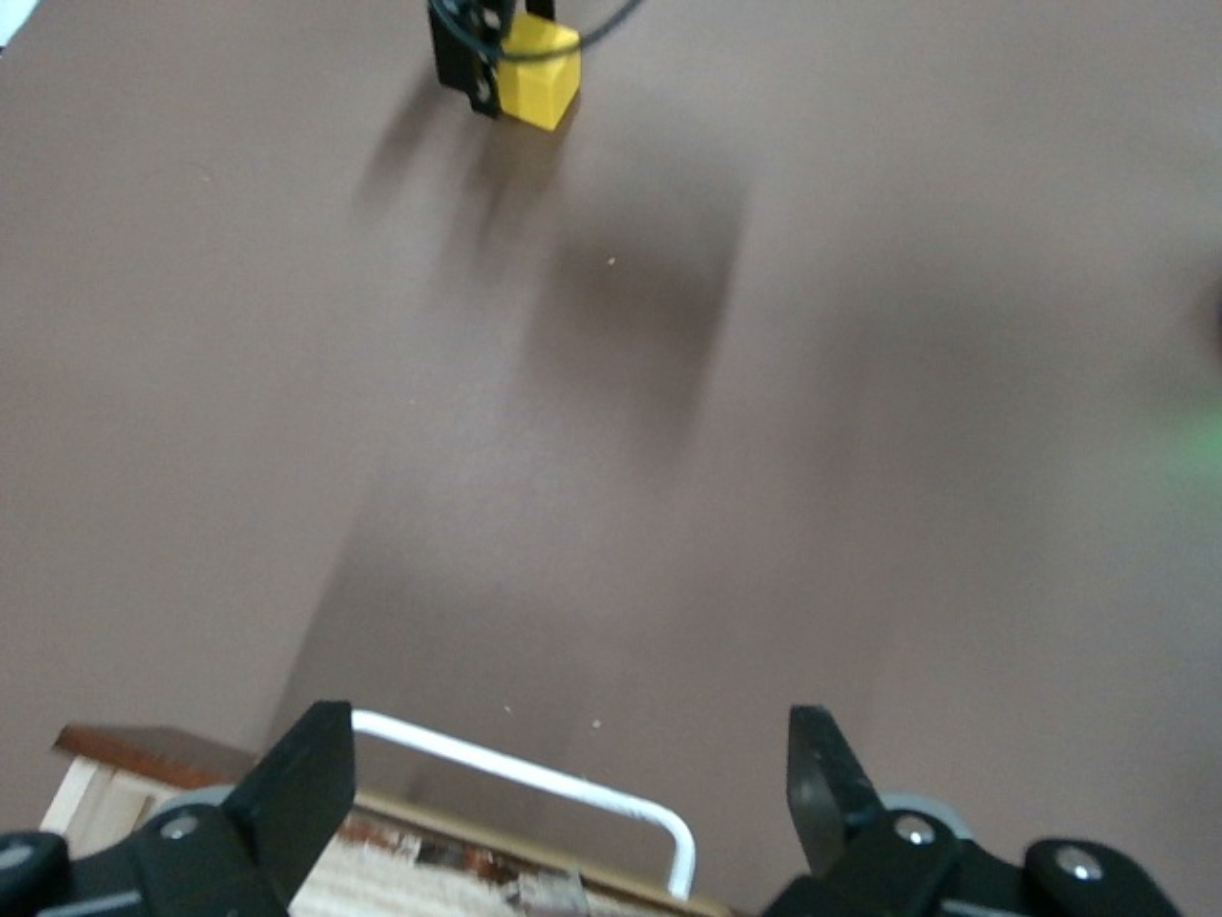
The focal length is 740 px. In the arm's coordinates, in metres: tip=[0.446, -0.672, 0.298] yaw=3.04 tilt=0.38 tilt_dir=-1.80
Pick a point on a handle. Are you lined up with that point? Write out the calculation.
Handle: pixel (371, 725)
Going straight down, the gripper lands at: (578, 709)
Offset right in the picture ≈ -0.127 m
Offset up in the picture ≈ -0.007 m
Picture right, in the arm's axes = (cos(yaw), sin(yaw)) = (cos(3.04), sin(3.04)) = (-0.995, 0.101)
Picture up, in the arm's axes = (-sin(yaw), cos(yaw)) = (-0.101, -0.995)
Move = offset right × picture right + offset up × picture up = -0.127 × (-0.995, 0.101) + (-0.007) × (-0.101, -0.995) = (0.127, -0.006) m
Goal = tip + move = (0.446, -0.672) + (0.127, -0.006) = (0.573, -0.678) m
Distance to move = √(0.127² + (-0.006)²) = 0.127 m
Lined up (within 0.02 m)? 0.127 ≥ 0.02, so no
